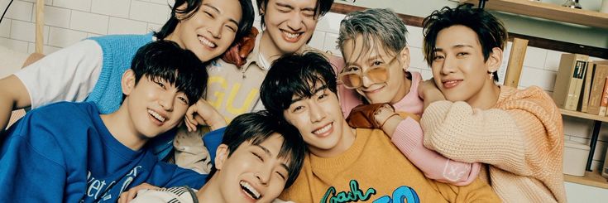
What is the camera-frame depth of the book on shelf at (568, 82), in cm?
313.3
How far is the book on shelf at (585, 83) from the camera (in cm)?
309.0
